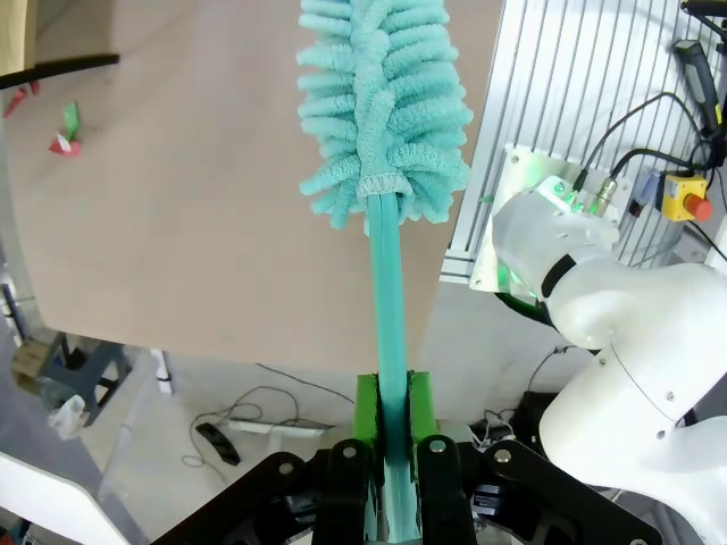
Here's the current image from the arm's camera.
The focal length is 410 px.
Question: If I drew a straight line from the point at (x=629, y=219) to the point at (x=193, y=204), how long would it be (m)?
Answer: 0.670 metres.

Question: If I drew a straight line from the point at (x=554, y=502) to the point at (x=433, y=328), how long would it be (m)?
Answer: 1.580 metres.

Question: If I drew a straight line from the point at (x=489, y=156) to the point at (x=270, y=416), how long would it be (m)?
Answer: 1.714 metres.

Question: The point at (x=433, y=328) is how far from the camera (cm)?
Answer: 163.6 centimetres.

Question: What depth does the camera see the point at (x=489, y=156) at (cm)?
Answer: 55.8 centimetres.

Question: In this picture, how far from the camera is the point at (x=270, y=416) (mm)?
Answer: 1901 millimetres.

